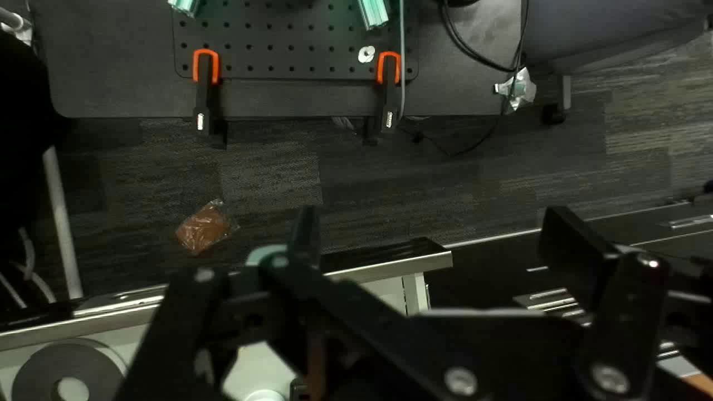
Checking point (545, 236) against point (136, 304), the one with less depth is point (545, 236).
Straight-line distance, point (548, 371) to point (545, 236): 9.1 centimetres.
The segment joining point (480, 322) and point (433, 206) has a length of 139.5 centimetres.
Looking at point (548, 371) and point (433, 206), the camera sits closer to point (548, 371).
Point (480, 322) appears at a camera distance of 9.4 centimetres.
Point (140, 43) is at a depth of 55.4 centimetres.
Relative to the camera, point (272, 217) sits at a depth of 138.9 centimetres.
